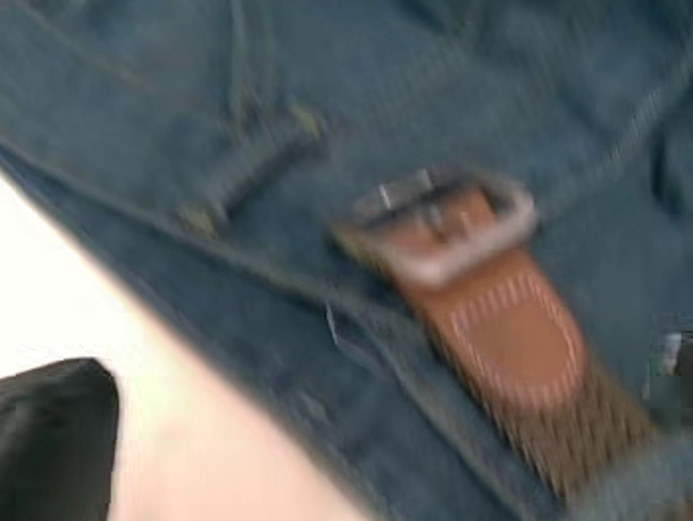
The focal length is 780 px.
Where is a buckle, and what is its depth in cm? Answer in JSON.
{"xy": [458, 254], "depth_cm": 15.3}
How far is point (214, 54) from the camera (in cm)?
22.2
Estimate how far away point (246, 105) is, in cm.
20.9
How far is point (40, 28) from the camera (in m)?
0.232
